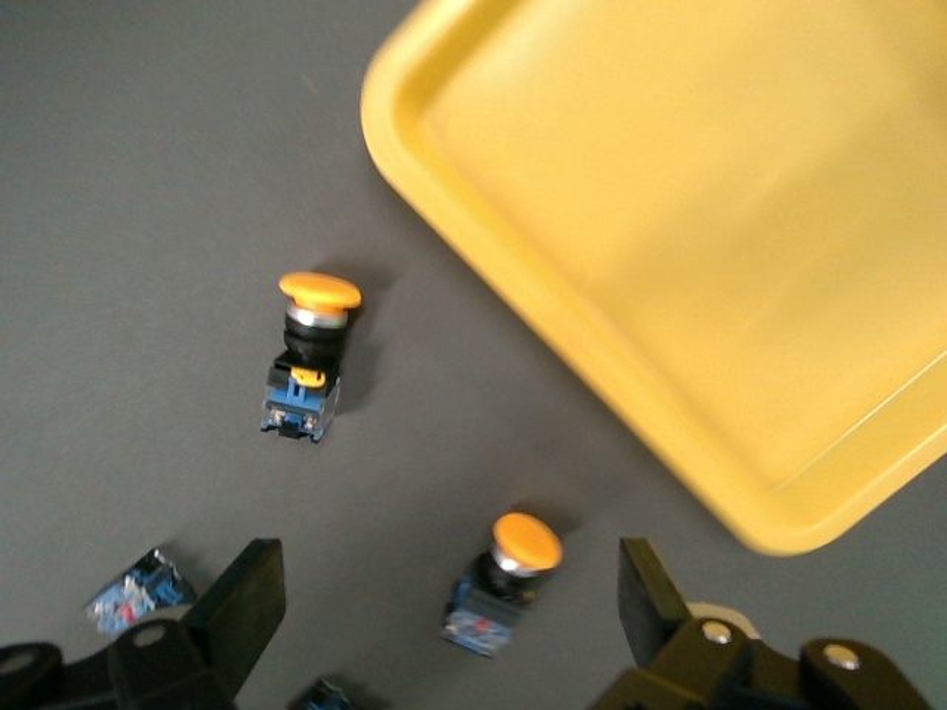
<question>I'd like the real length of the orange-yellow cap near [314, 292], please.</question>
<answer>Approx. 3.7 cm</answer>
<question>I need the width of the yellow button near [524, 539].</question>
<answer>Approx. 3.9 cm</answer>
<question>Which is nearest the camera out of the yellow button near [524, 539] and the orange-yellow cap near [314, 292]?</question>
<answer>The orange-yellow cap</answer>
